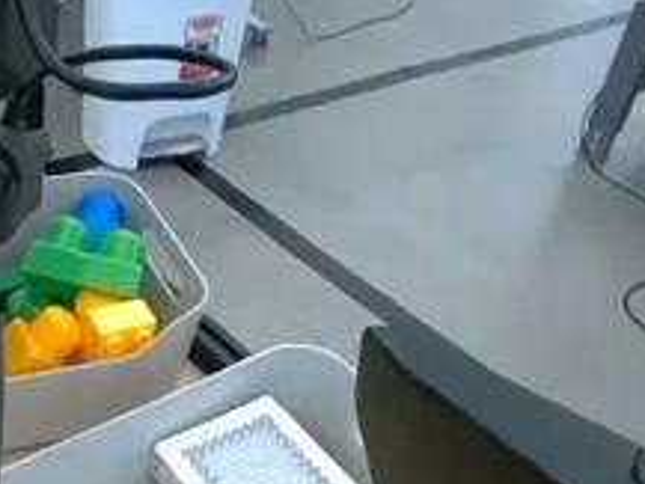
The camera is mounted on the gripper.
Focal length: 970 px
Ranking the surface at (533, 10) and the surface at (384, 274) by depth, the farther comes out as the surface at (533, 10).
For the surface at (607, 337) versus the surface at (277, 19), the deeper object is the surface at (277, 19).
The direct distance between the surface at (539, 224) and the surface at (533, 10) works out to 160 cm.
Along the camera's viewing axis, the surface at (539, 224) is 255 cm out.
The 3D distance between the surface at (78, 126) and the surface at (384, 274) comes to 90 cm.
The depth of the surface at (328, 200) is 244 cm.
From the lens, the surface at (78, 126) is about 248 cm away.
